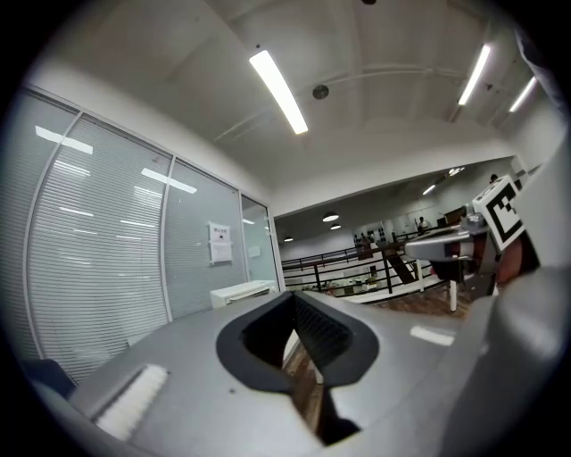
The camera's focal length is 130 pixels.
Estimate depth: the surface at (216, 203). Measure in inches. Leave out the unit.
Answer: 61.8
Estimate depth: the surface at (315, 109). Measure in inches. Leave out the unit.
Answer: 79.1
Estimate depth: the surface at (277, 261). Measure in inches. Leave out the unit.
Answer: 104.9
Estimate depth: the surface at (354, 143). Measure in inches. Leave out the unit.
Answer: 93.6
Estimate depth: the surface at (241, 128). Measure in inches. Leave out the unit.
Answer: 71.3
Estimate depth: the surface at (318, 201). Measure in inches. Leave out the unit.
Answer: 102.1
